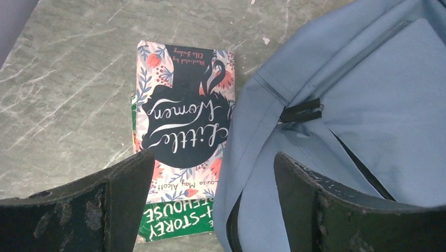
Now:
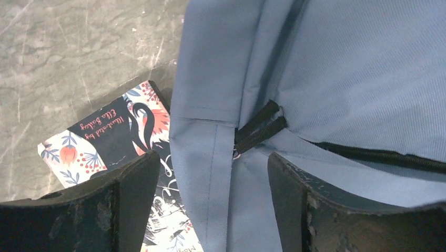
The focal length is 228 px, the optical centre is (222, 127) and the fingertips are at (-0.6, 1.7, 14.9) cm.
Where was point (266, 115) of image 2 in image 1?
[310, 107]
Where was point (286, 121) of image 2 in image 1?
[321, 114]
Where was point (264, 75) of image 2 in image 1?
[322, 82]
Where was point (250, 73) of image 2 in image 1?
[315, 77]
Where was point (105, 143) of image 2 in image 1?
[182, 71]
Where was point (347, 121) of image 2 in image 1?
[357, 129]
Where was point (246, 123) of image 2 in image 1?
[294, 106]
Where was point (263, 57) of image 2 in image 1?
[328, 72]
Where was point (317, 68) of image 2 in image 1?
[353, 93]
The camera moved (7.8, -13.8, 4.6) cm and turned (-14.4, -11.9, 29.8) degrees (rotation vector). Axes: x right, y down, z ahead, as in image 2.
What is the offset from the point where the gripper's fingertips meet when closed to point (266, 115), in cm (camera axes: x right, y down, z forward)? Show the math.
In image 1: (310, 107)
Lens distortion: small
With the camera's turn undone = (310, 107) rotated by (14.4, 11.9, -29.8) degrees = (335, -21)
Disparity in y = -21 − 115 = -136 px
Pixels from centre = -21 − 127 = -148 px
Depth = (focal length × move down − pixels from centre × move ahead) ÷ disparity = (228 × (-13.8) − (-148) × 4.6) ÷ (-136) = (-3146.4 − (-680.8)) ÷ (-136) = -2465.6 ÷ (-136) = 18.1 cm
Right of the camera = (x − centre x) × depth ÷ focal length = (266 − 222) × 18.1 ÷ 228 = 3.5 cm
Down from the camera = (y − centre y) × depth ÷ focal length = (115 − 127) × 18.1 ÷ 228 = -1.0 cm
Offset = (right, down, depth) − fingertips = (3.5, -1.0, 18.1) − (-0.6, 1.7, 14.9) = (4.1, -2.7, 3.2) cm
Between the fingers? no
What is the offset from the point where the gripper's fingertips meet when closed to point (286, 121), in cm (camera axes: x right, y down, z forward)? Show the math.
In image 1: (321, 114)
Lens distortion: small
With the camera's turn undone = (321, 114) rotated by (14.4, 11.9, -29.8) degrees = (352, -21)
Disparity in y = -21 − 121 = -142 px
Pixels from centre = -21 − 127 = -148 px
Depth = (focal length × move down − pixels from centre × move ahead) ÷ disparity = (228 × (-13.8) − (-148) × 4.6) ÷ (-142) = (-3146.4 − (-680.8)) ÷ (-142) = -2465.6 ÷ (-142) = 17.4 cm
Right of the camera = (x − centre x) × depth ÷ focal length = (286 − 222) × 17.4 ÷ 228 = 4.9 cm
Down from the camera = (y − centre y) × depth ÷ focal length = (121 − 127) × 17.4 ÷ 228 = -0.5 cm
Offset = (right, down, depth) − fingertips = (4.9, -0.5, 17.4) − (-0.6, 1.7, 14.9) = (5.5, -2.2, 2.5) cm
Between the fingers? no
